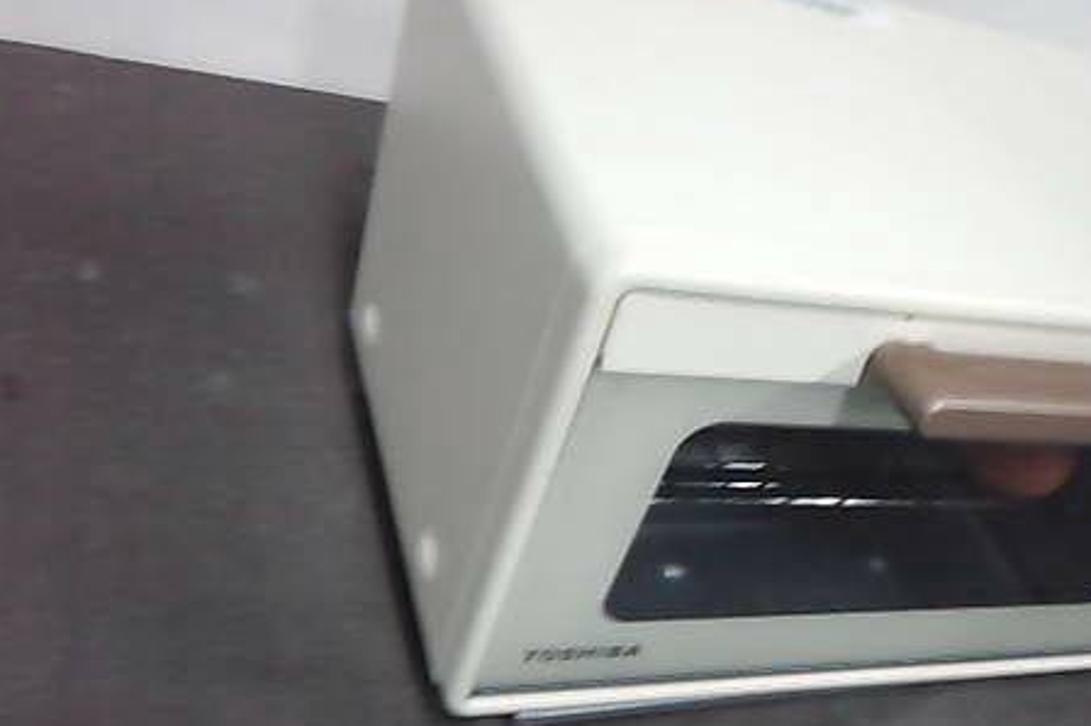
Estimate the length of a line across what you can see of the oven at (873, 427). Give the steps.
Real span ~ 25.4 cm
Edge pixels: (873, 10), (873, 685)
Span in pixels = 685 - 10 = 675 px
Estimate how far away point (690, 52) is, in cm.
33.3
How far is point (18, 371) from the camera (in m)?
0.44
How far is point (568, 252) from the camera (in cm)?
25.3
